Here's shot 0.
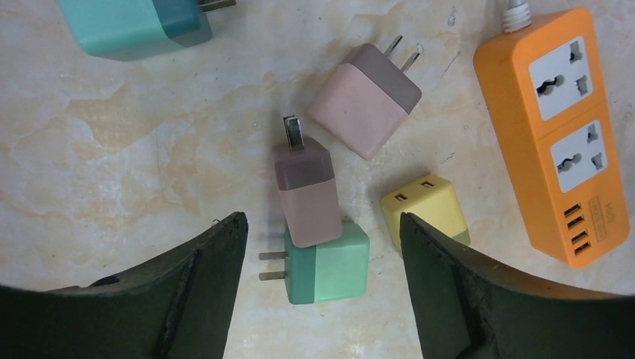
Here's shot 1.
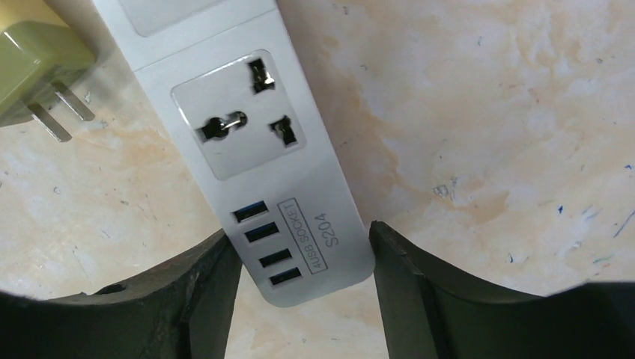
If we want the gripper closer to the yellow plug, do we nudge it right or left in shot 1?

left

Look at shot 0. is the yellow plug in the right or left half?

right

